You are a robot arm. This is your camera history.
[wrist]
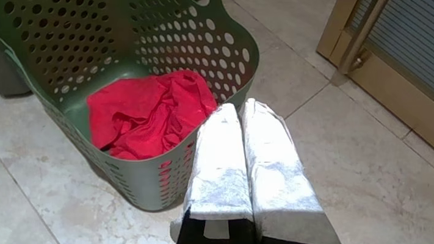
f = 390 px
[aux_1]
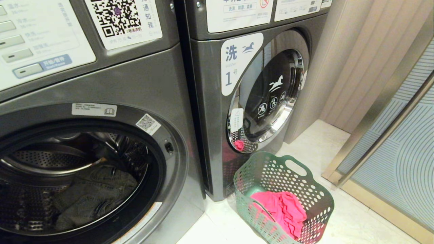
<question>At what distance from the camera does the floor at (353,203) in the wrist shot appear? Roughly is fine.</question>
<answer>76 cm.</answer>
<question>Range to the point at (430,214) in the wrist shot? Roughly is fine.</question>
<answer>76 cm.</answer>
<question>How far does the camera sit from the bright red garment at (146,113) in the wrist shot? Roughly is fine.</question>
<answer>73 cm.</answer>
